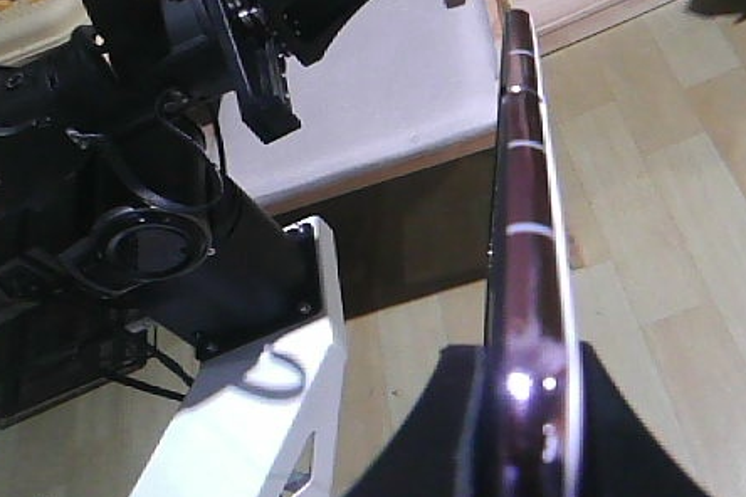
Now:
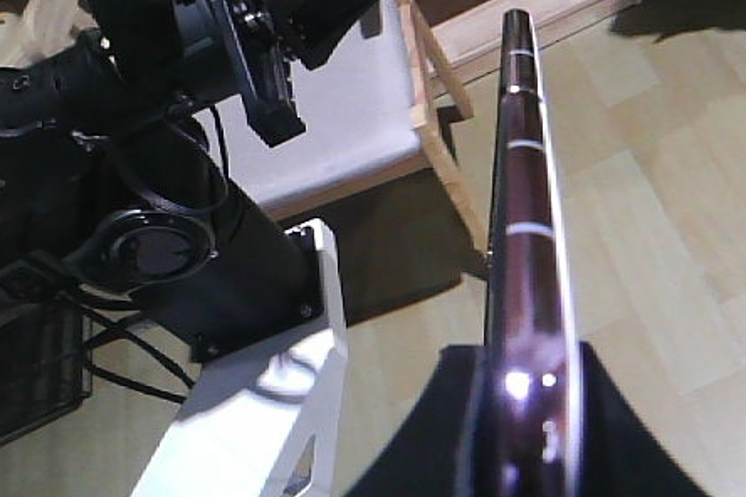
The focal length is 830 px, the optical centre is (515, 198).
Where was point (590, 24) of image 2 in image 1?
[668, 1]
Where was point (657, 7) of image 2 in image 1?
out of view
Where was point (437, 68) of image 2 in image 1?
hidden
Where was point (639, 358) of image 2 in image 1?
[716, 346]
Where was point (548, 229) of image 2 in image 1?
moved
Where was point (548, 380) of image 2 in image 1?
moved
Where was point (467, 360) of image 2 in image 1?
on the gripper
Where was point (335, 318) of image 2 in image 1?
moved
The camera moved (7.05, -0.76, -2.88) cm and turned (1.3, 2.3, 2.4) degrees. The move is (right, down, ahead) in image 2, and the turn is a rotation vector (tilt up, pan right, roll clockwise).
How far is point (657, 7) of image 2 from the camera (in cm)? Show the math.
Match in image 1: out of view, so can't triangulate
Depth ≈ 180.8 cm
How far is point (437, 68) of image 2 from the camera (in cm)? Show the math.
Match in image 1: hidden, so can't triangulate
Depth ≈ 165.2 cm
